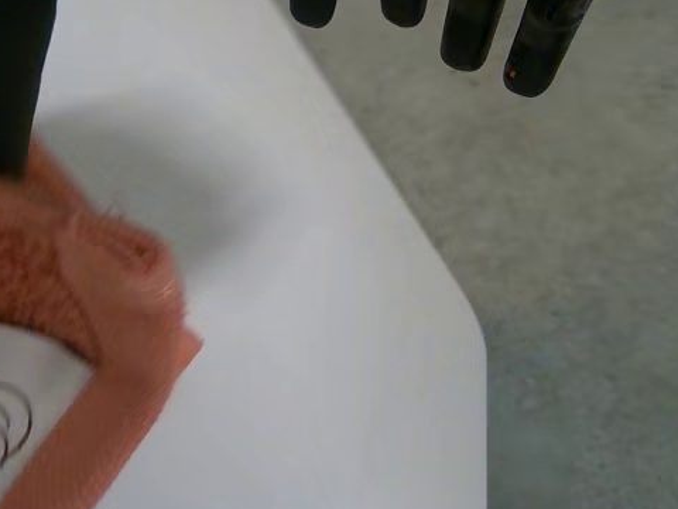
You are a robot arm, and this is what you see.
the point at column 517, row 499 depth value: 69.1 cm.
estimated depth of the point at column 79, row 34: 24.1 cm.
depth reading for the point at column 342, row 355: 33.8 cm.
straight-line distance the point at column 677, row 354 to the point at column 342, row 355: 39.7 cm.
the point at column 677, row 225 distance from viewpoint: 51.1 cm.
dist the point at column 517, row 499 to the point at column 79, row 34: 67.9 cm.
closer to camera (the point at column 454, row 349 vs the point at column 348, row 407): The point at column 348, row 407.
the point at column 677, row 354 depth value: 56.6 cm.
